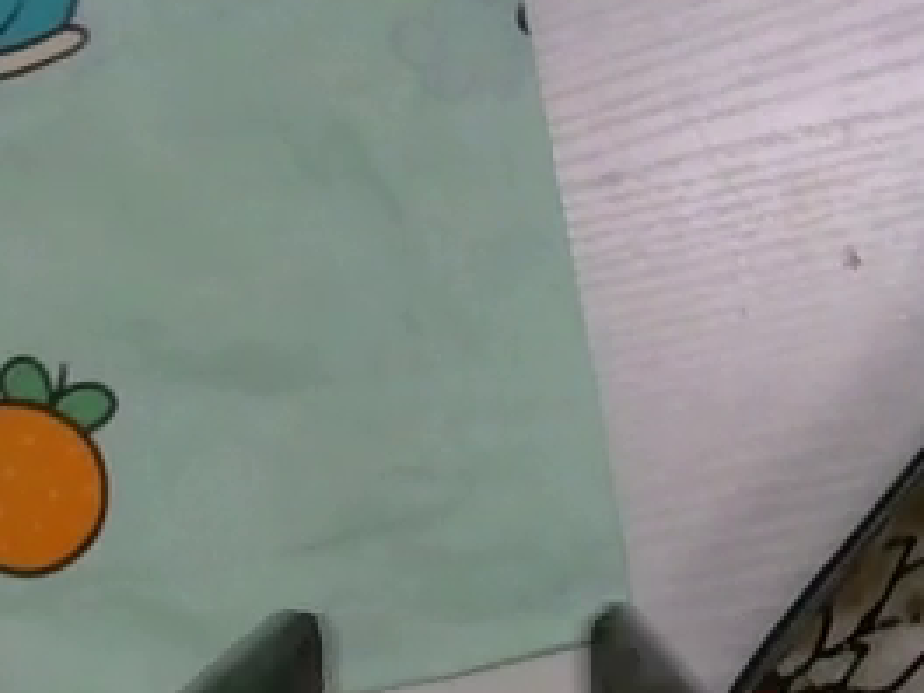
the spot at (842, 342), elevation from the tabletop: 0mm
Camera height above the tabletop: 247mm
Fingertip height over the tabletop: 100mm
